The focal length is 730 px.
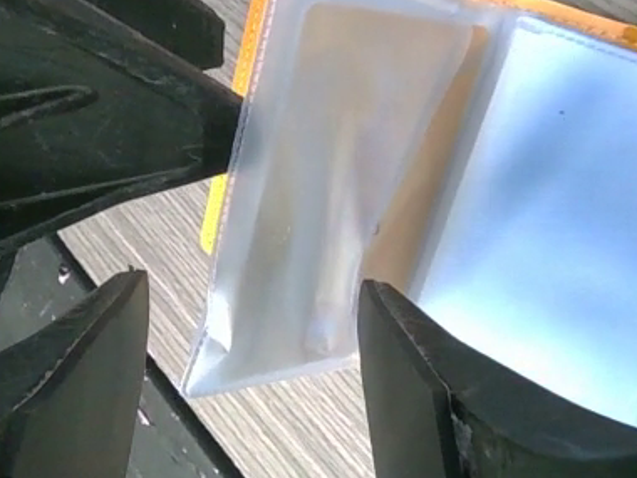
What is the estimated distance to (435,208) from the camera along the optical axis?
0.576 ft

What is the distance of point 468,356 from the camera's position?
0.102 meters

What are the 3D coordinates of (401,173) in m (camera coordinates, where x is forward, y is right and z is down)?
(0.166, 0.018, -0.015)

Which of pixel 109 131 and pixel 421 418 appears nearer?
pixel 421 418

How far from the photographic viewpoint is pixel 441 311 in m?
0.179

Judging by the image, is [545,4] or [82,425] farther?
[545,4]

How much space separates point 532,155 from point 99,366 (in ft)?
0.331

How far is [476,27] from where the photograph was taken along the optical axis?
0.162 meters

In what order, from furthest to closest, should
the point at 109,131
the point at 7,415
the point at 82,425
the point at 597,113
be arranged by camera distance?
the point at 597,113 > the point at 109,131 > the point at 82,425 > the point at 7,415

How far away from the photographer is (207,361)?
0.150 metres

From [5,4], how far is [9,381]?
0.177ft

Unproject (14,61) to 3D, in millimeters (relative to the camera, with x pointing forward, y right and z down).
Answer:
(110, -48, -28)

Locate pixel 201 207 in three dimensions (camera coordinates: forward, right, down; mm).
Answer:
(241, -39, -11)

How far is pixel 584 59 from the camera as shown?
148mm

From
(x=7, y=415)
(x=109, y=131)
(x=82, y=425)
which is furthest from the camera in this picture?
(x=109, y=131)

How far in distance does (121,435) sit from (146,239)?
0.147 m

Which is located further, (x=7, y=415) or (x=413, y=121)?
(x=413, y=121)

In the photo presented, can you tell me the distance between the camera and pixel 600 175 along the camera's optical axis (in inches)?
5.92

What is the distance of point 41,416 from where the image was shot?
3.11 inches

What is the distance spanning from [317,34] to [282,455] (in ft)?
0.497

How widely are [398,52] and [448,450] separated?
0.300ft

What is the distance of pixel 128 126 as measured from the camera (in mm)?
125
